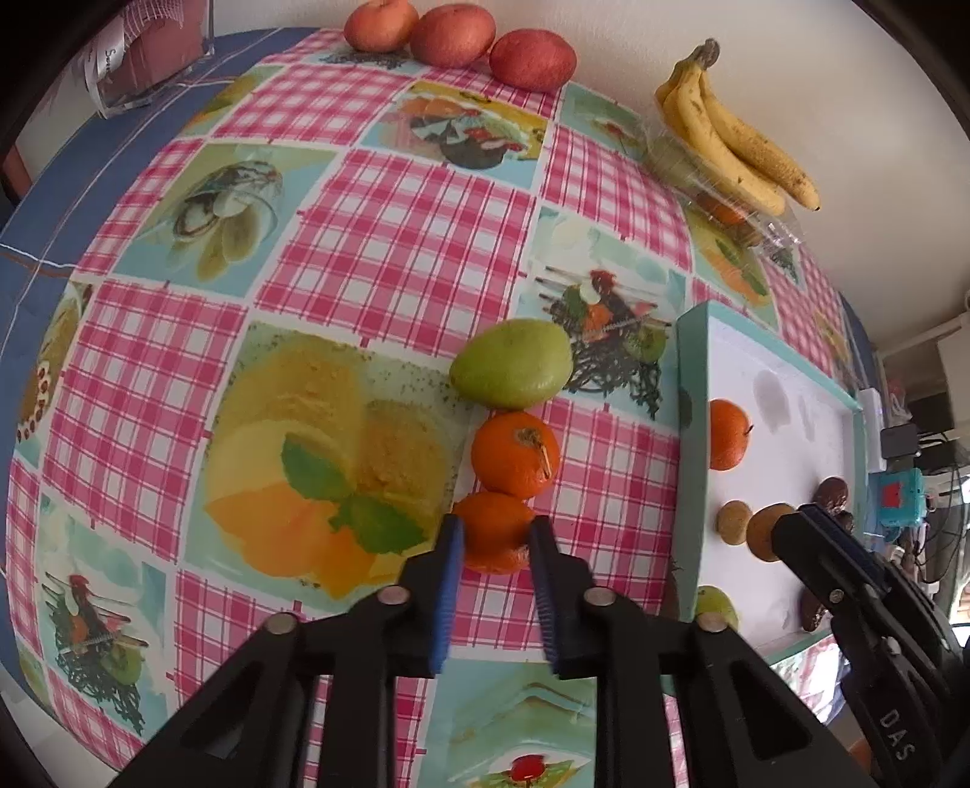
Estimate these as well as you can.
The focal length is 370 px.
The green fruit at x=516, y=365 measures 5 cm across.
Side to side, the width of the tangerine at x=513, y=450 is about 3 cm.
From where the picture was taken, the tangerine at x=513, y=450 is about 14 cm away.
